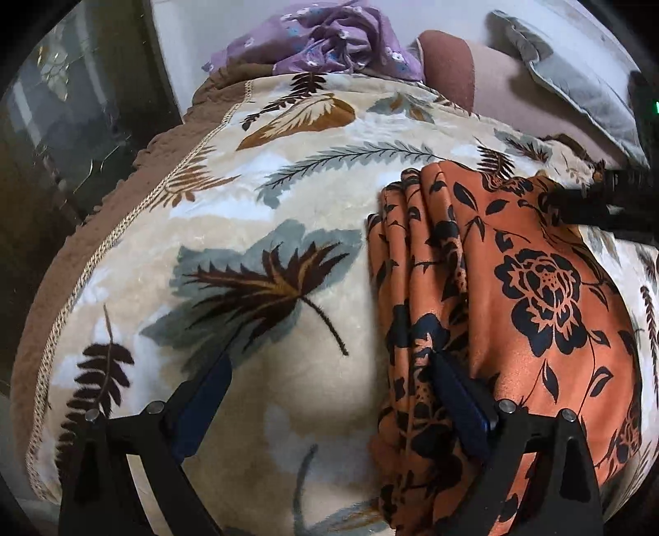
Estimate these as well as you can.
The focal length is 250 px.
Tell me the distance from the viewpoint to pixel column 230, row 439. 11.3 centimeters
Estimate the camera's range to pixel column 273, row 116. 33.6 centimeters
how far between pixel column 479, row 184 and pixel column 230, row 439 24.2 centimeters
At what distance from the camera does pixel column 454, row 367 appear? 8.9 centimeters
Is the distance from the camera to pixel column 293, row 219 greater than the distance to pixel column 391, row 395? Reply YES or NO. YES
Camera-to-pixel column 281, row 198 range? 22.4 centimeters
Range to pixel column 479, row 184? 16.0 centimeters
